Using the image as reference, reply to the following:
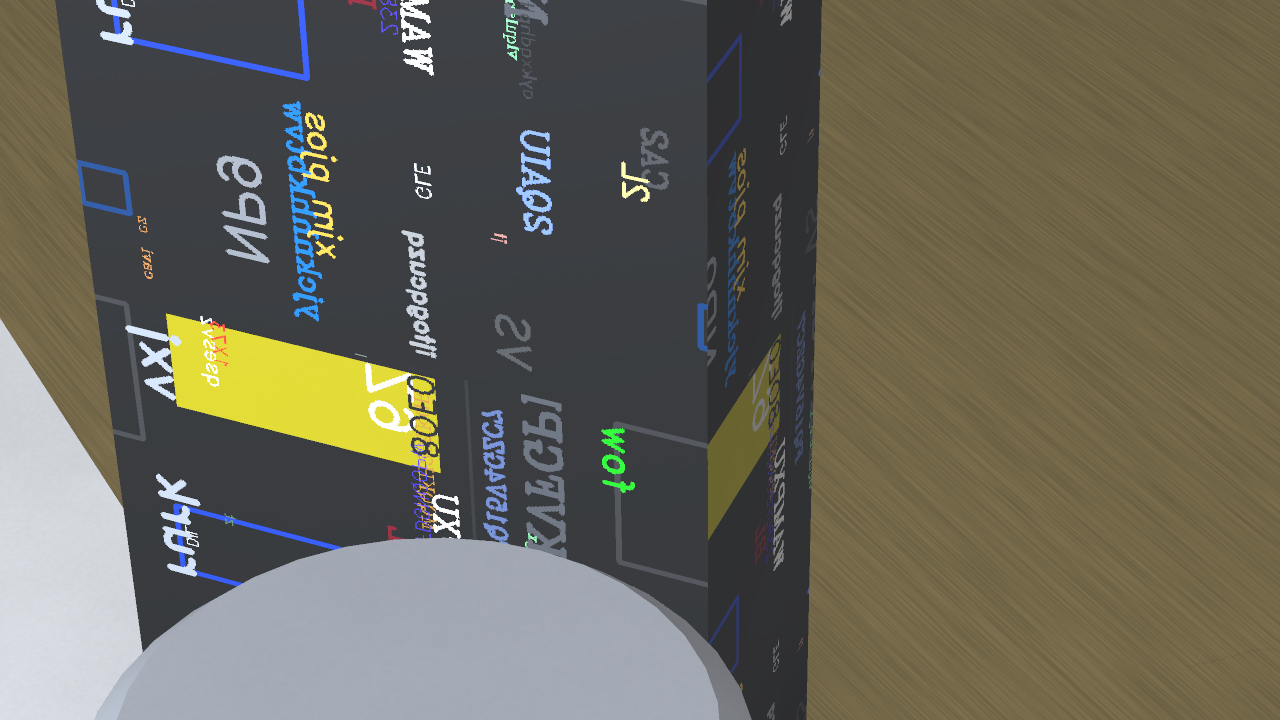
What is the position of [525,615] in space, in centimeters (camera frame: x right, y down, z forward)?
(-1.3, 2.9, 38.1)

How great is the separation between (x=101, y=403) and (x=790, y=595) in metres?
0.155

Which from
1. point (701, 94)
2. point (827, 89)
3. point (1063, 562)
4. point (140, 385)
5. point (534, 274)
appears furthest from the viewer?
point (827, 89)

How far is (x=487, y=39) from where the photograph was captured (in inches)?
16.54

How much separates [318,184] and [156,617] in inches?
3.64

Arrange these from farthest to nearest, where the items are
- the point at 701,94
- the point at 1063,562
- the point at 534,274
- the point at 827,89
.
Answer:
the point at 827,89 → the point at 1063,562 → the point at 534,274 → the point at 701,94

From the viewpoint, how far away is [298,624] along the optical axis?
1.248 ft

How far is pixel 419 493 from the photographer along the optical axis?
470 millimetres

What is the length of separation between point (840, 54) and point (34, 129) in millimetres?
163

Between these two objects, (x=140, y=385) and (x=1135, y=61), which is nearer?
(x=140, y=385)

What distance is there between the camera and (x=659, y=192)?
423 millimetres

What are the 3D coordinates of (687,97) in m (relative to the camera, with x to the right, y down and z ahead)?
(0.006, -0.032, 0.413)

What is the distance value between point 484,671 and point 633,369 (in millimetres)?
77

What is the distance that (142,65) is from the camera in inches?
17.53

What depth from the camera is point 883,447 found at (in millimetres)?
584

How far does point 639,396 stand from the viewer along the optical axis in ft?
1.456

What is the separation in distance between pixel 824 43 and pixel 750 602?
9.27 inches

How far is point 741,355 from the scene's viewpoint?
0.449 metres

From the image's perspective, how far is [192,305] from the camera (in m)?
0.467

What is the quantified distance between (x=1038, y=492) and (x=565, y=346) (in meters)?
0.153

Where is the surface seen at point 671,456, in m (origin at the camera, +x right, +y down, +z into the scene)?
(0.004, 0.013, 0.447)

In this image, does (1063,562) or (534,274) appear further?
(1063,562)

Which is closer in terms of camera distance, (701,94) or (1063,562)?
(701,94)
